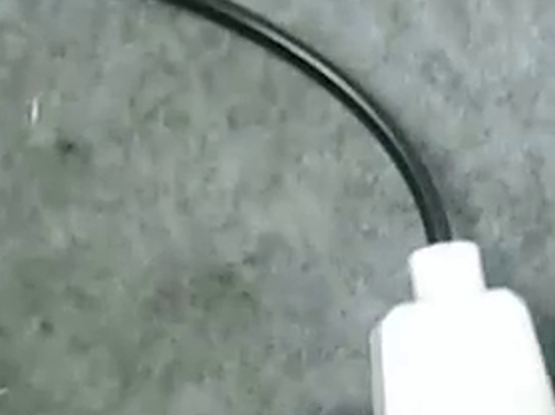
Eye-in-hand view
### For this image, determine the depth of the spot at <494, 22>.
Approx. 0.129 m

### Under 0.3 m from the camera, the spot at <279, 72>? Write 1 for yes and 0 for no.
1

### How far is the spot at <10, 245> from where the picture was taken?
Approx. 0.120 m

